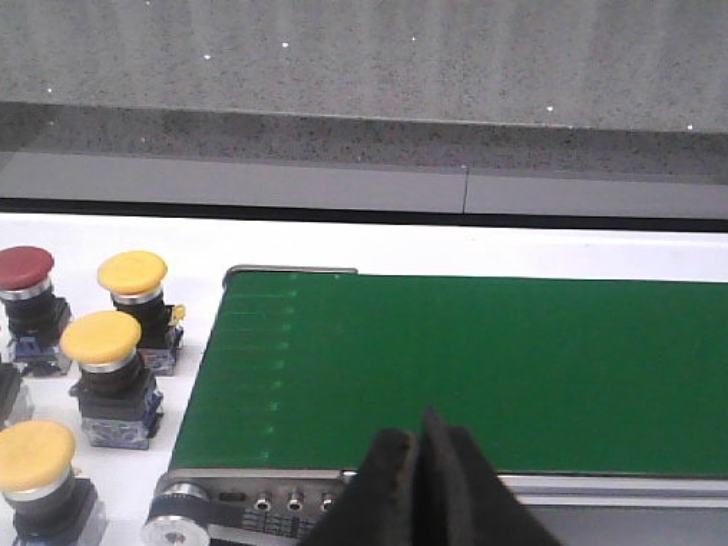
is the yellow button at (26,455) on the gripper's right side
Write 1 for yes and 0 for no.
0
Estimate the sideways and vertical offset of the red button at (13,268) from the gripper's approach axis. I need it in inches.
8.9 in to the left, 1.8 in down
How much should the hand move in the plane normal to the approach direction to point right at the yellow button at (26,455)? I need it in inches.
6.6 in to the left, 3.7 in down
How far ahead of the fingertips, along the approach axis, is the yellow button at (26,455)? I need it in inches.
6.8 in
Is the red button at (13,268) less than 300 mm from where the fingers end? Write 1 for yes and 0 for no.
0
